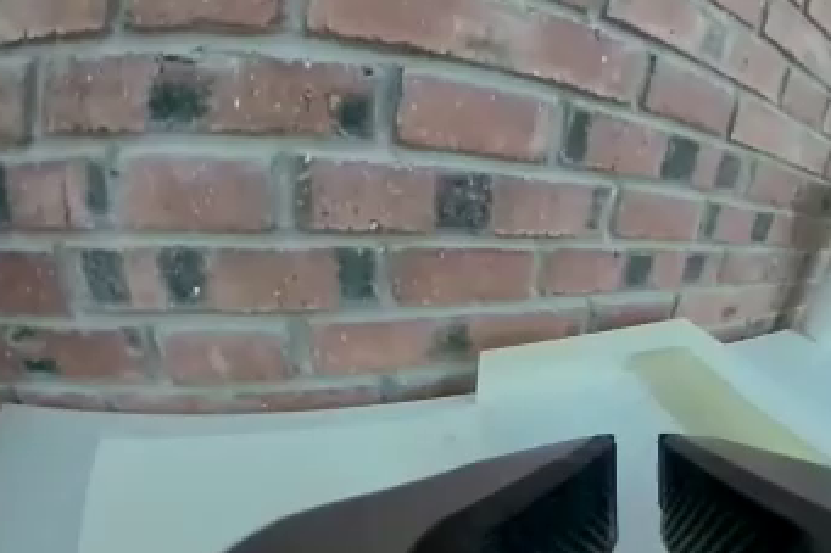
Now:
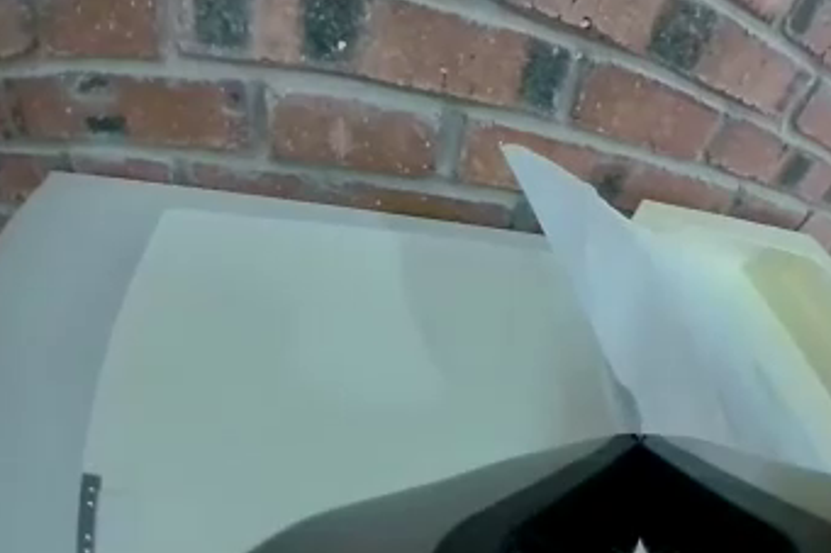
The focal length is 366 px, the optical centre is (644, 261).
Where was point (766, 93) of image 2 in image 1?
[571, 220]
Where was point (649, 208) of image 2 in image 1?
[492, 358]
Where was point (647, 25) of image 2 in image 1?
[428, 208]
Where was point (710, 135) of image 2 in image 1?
[533, 272]
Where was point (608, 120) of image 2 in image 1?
[428, 292]
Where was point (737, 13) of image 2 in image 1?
[508, 167]
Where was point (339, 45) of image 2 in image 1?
[195, 290]
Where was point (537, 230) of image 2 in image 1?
[405, 398]
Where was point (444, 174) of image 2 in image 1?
[308, 371]
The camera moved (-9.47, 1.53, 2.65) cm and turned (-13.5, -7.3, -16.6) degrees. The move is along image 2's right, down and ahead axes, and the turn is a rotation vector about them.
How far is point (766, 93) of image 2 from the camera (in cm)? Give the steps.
Match in image 1: (571, 220)
Lens distortion: too large to triangulate
Depth by eye ≈ 25.9 cm
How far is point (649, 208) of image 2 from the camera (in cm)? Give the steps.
Match in image 1: (492, 358)
Lens distortion: too large to triangulate
Depth by eye ≈ 26.1 cm
